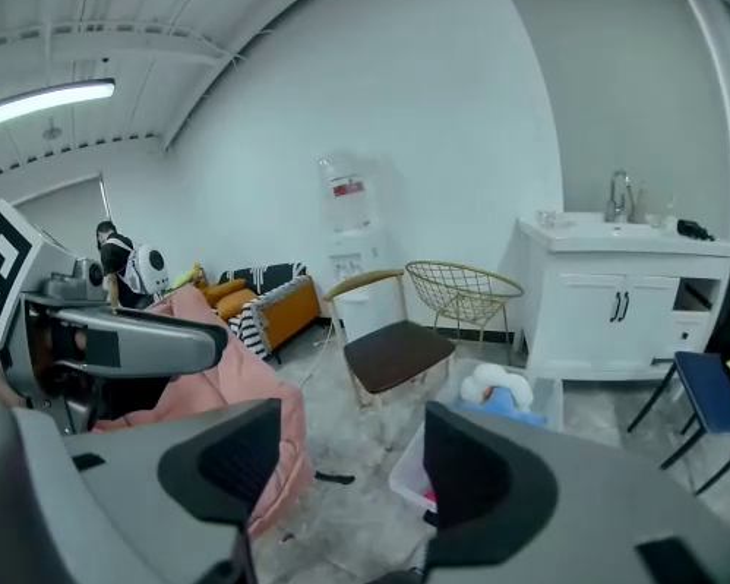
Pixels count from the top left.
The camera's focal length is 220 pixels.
1. I'm trying to figure out if pixel [552, 287] or the bin at [408, 474] is closer to the camera. Which?
The bin at [408, 474].
2. Report the point-to-point distance between pixel [272, 296] and the bin at [408, 474]. Round it.
5 ft.
3. So which is further, pixel [283, 211] or pixel [392, 431]?
Pixel [283, 211].
4. which is deeper pixel [231, 122] or pixel [509, 360]
Pixel [231, 122].
5. Estimate depth: pixel [262, 107]. Round it.
5 ft.
6. Give the depth of pixel [272, 296] relative to the camera. Round it.
5 ft.
7. If you measured straight from pixel [231, 122] to pixel [509, 360] with a ruler, what would you get? Round it.
10 ft.
